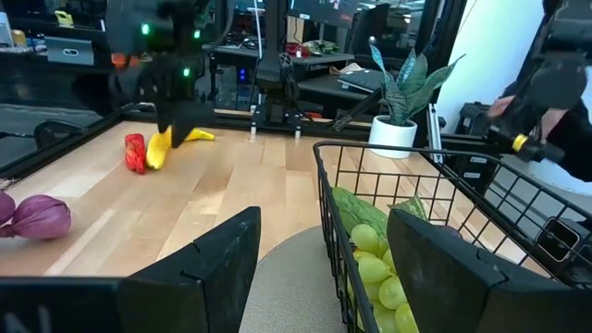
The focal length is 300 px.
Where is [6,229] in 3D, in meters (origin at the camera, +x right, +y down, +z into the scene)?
(-0.325, 0.067, 0.330)

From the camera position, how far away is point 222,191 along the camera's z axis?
1.752 ft

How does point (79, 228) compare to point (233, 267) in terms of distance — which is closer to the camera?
point (233, 267)

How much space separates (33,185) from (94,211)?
14.3 centimetres

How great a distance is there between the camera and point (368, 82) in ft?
4.168

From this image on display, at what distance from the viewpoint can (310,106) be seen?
52.31 inches

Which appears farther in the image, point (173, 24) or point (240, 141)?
point (240, 141)

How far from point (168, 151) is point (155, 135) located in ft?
0.183

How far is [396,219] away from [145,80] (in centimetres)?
45.0

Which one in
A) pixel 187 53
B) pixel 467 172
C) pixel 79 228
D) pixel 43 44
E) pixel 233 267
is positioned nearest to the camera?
pixel 233 267

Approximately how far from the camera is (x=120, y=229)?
405mm

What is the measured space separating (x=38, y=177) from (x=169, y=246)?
31.8 centimetres

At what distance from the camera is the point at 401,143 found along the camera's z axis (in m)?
0.758

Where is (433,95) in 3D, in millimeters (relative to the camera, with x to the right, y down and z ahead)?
(363, -197, 801)

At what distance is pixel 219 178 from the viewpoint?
0.575 m

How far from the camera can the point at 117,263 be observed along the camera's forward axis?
347 millimetres

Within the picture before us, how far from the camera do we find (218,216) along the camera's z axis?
459 millimetres
